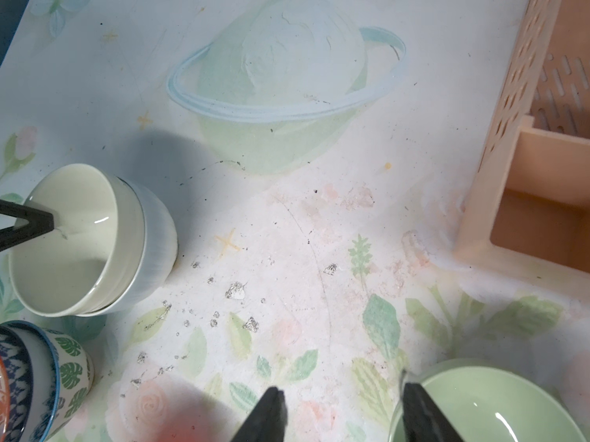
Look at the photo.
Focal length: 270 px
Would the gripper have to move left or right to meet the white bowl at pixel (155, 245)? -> left
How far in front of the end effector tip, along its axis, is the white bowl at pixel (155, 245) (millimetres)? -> 145 mm
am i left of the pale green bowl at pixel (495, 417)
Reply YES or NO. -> YES
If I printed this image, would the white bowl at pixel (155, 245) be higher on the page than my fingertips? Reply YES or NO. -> YES
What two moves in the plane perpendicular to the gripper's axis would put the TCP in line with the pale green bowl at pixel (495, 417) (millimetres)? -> right: 126 mm; down: 121 mm
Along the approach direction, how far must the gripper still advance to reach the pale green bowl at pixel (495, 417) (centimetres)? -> 7.0 cm
